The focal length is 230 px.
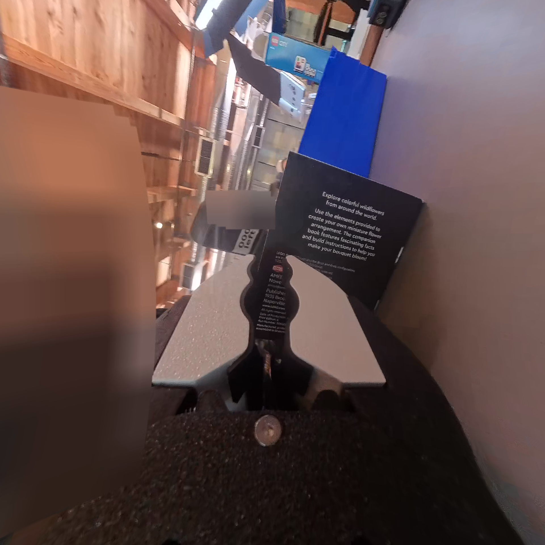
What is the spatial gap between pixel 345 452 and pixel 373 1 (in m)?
0.70

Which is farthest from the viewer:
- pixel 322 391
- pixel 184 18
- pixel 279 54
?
pixel 184 18

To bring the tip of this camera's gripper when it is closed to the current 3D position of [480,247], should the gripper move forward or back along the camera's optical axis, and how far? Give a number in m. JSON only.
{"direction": "back", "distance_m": 0.040}

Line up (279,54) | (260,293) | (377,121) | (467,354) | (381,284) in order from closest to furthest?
(467,354) < (260,293) < (381,284) < (377,121) < (279,54)

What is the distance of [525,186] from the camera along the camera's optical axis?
0.303ft

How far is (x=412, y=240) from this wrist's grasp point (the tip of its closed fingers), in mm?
102

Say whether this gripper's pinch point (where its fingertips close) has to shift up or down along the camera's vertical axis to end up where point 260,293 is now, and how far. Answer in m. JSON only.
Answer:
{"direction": "down", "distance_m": 0.022}

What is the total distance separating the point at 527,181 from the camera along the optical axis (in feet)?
0.30

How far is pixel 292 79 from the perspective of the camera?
101.8 cm

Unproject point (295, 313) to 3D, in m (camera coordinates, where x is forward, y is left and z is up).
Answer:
(0.089, -0.009, -0.016)

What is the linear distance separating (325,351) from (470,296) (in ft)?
0.26

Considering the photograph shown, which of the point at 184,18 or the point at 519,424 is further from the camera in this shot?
the point at 184,18

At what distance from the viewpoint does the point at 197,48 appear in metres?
3.97

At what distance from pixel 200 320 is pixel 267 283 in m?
0.07

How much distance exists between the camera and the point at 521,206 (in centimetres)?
9.1

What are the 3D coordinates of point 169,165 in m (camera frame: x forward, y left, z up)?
(4.585, 2.069, 2.149)

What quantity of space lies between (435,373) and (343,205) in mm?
100

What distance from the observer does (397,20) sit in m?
0.46

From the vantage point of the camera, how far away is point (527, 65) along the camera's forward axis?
11.0 cm

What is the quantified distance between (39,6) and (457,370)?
3720 mm

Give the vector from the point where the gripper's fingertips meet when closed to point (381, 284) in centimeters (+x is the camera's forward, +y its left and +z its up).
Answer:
(2.4, -8.2, -1.7)

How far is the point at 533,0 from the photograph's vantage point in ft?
0.39

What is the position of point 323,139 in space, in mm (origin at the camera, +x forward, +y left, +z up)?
(310, -69, 181)

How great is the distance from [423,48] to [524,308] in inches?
12.97

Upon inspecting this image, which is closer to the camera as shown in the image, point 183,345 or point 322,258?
point 183,345

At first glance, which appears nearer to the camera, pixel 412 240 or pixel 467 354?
pixel 467 354

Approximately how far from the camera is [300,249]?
14.6cm
